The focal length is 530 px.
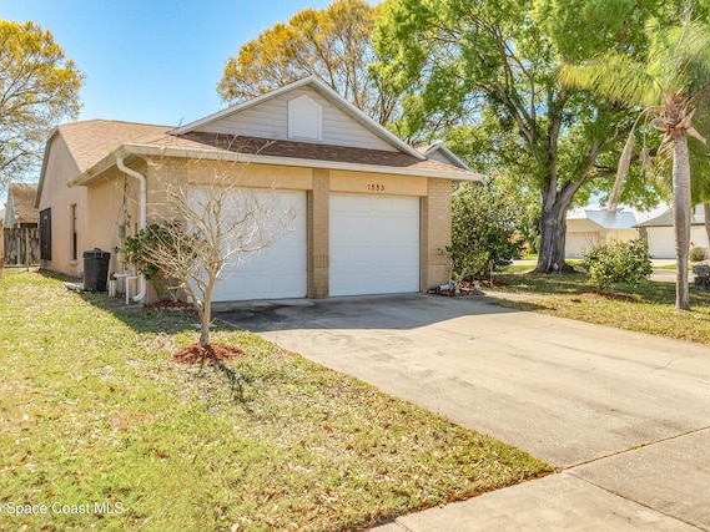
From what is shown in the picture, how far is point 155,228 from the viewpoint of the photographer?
9926 millimetres

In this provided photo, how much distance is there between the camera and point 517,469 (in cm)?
384

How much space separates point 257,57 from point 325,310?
21095 mm

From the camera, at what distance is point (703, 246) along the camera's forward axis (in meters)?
34.7

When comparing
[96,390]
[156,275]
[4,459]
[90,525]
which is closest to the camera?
[90,525]

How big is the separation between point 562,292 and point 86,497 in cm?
1329

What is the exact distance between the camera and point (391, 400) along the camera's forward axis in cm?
527

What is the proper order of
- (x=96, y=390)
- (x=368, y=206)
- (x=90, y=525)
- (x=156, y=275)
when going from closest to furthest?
(x=90, y=525)
(x=96, y=390)
(x=156, y=275)
(x=368, y=206)

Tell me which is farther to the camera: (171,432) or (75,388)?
(75,388)

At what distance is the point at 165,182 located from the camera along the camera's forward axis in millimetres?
10239

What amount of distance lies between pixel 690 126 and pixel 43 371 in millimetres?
12763

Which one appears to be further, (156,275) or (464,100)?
(464,100)

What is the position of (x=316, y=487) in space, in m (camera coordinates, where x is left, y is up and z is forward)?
(0.26, -1.47, 3.50)

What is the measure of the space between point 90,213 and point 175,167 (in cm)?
654

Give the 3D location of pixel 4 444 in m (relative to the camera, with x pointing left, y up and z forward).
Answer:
(2.64, -1.34, 3.99)

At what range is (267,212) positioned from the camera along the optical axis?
832 centimetres

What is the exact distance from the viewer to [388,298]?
503 inches

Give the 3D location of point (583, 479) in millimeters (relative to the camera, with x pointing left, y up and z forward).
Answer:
(-1615, -1509, 3735)

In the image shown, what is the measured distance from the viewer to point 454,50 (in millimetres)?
20261

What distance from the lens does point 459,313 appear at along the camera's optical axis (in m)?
10.7

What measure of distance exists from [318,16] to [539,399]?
25.6 meters

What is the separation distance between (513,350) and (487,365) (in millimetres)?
1007

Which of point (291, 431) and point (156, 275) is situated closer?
point (291, 431)
